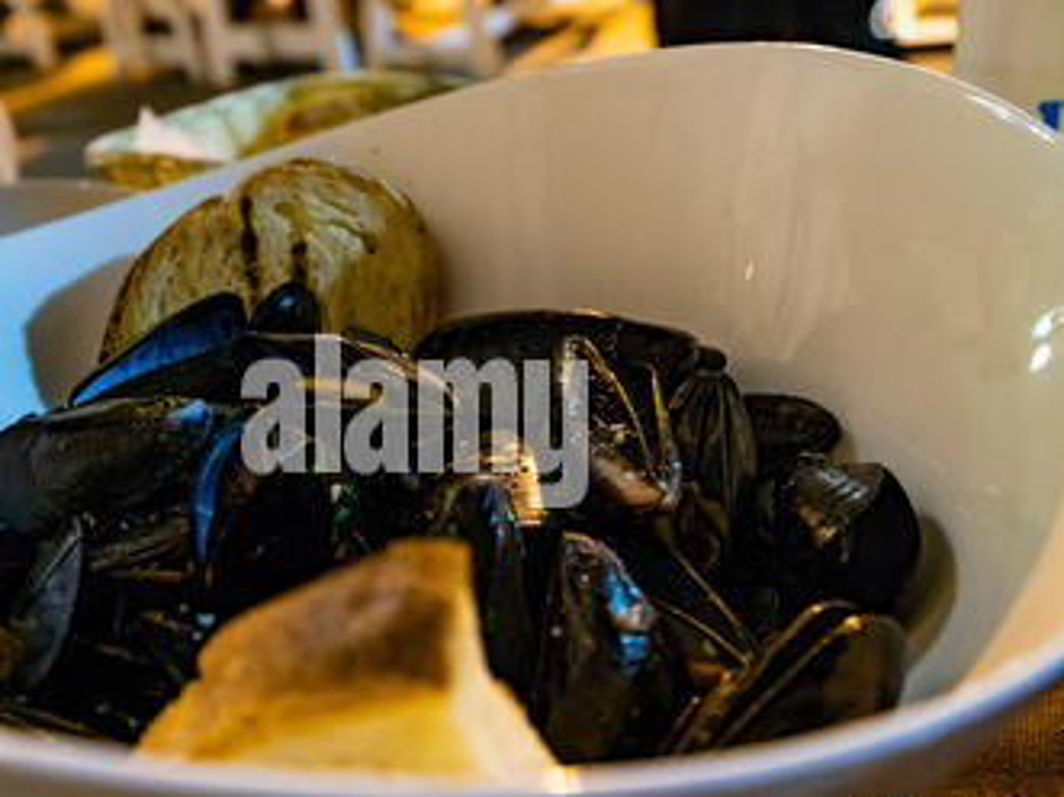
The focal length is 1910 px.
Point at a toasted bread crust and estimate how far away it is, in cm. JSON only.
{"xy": [294, 245], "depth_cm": 47.0}
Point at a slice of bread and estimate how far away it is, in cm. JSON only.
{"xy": [358, 679], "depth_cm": 28.3}
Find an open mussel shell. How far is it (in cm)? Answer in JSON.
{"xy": [98, 461], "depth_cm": 37.5}
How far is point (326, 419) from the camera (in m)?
0.370
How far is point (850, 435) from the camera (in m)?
0.420
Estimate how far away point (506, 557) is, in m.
0.345
